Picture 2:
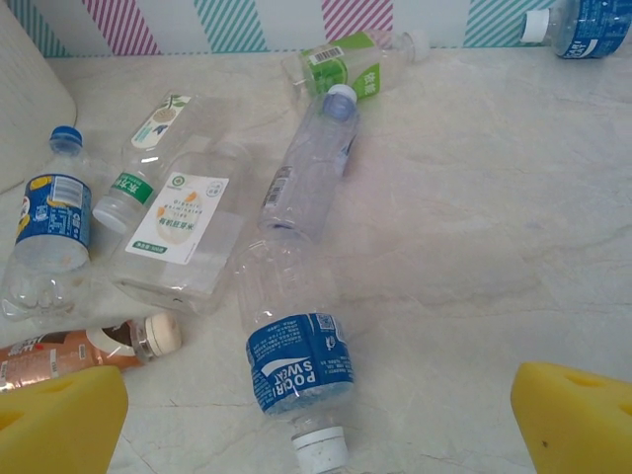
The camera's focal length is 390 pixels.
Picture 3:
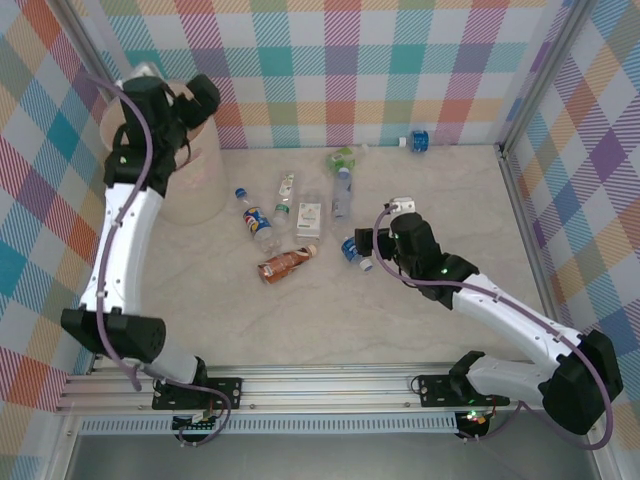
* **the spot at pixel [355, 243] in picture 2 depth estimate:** 34.3 cm
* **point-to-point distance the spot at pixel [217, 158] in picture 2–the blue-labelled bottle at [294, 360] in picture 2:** 20.6 cm
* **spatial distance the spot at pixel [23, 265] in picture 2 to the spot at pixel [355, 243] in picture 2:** 27.9 cm
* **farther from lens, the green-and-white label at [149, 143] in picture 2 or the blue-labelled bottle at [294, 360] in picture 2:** the green-and-white label
